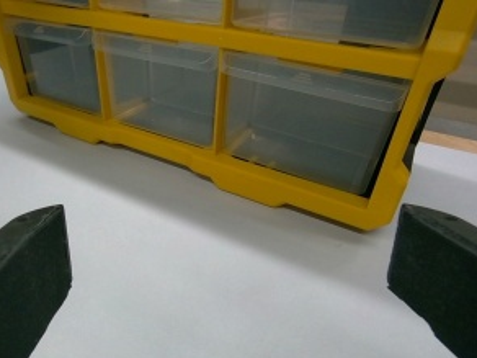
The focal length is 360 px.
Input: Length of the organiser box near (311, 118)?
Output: Best guess, 0.111 metres.
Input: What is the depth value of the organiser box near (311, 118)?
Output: About 0.241 metres.
